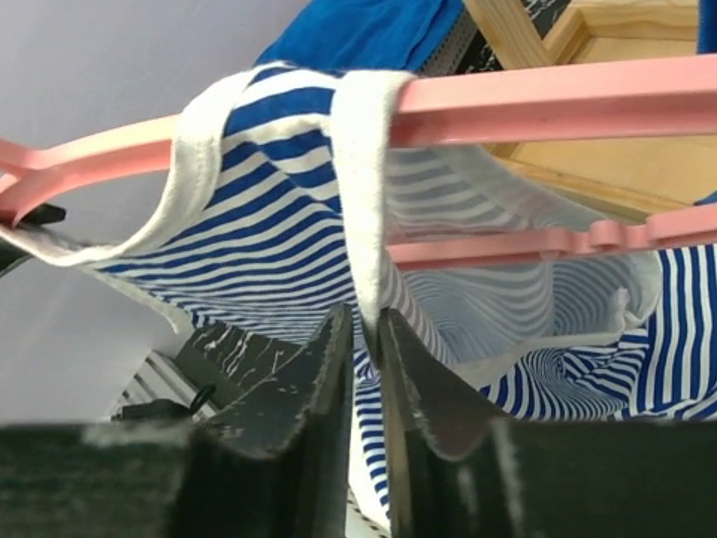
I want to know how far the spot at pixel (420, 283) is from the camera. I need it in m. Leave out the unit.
0.201

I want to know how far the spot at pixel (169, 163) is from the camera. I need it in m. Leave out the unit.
0.153

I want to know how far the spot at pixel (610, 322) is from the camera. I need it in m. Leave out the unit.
0.282

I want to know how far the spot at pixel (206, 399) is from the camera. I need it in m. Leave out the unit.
0.777

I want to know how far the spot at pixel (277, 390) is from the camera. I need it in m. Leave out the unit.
0.092

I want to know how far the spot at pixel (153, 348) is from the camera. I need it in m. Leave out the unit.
0.903

